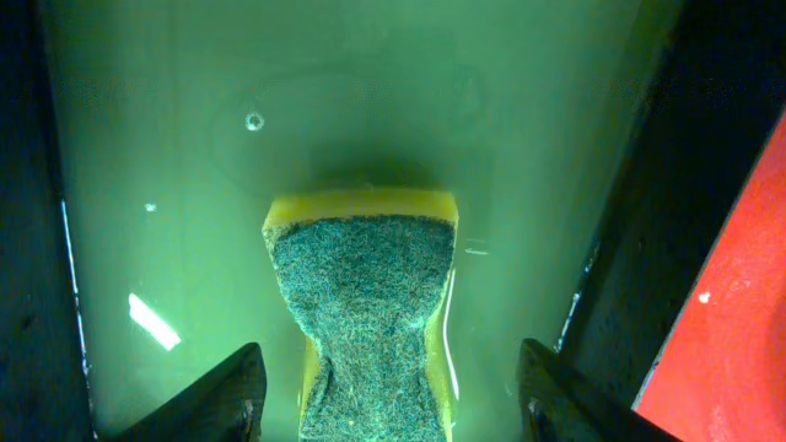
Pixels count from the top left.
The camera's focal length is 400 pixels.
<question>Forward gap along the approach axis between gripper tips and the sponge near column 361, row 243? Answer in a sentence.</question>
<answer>Moving straight along its axis, the tool tip reaches the level of the sponge near column 361, row 243 after 2.3 cm.</answer>
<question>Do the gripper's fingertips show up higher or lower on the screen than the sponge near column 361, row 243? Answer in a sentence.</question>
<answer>In the picture, the gripper's fingertips appear lower than the sponge near column 361, row 243.</answer>
